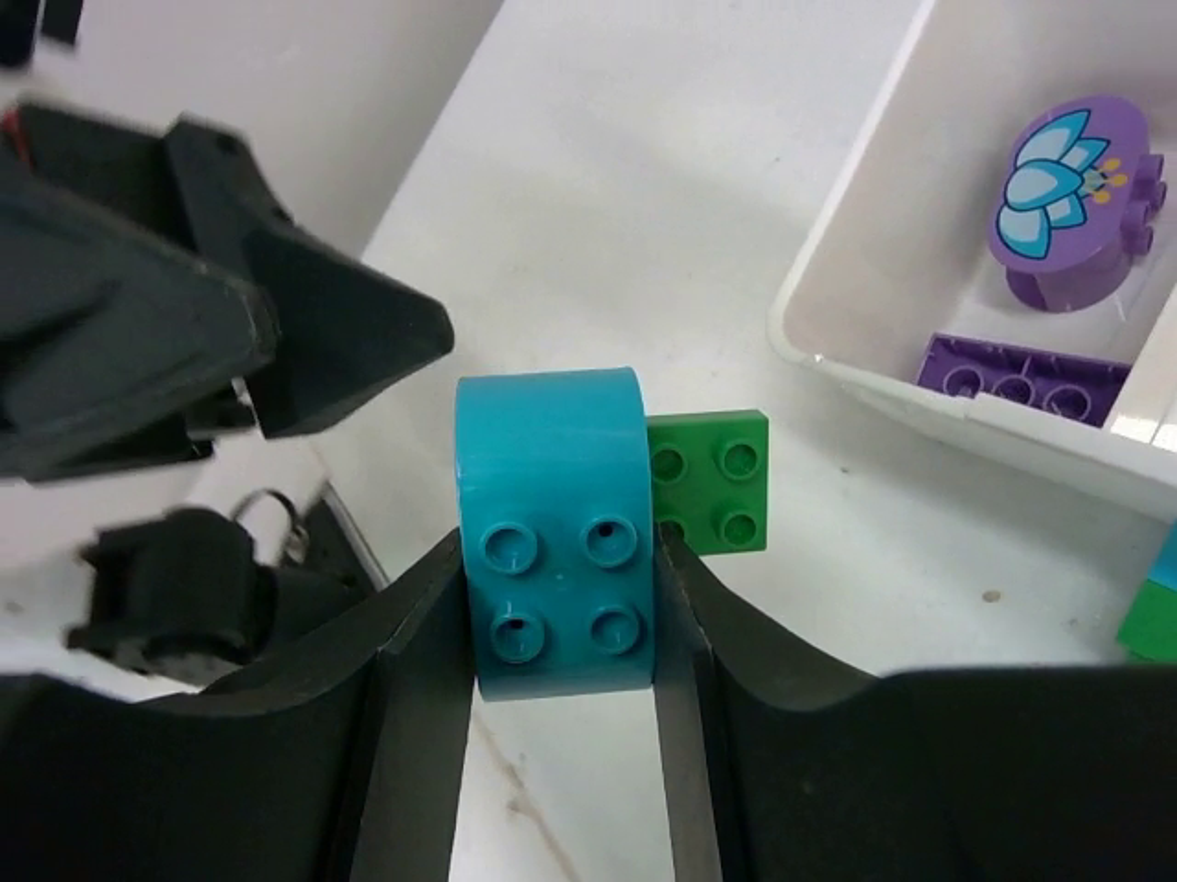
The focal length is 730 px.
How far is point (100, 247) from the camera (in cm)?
13.8
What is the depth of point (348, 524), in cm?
51.2
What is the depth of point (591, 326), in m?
0.409
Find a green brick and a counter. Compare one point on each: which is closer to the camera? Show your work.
Green brick: pixel (714, 474), depth ≈ 14.6 cm
Counter: pixel (607, 166), depth ≈ 43.6 cm
Comparison: 14.6 < 43.6
Closer to the camera: green brick
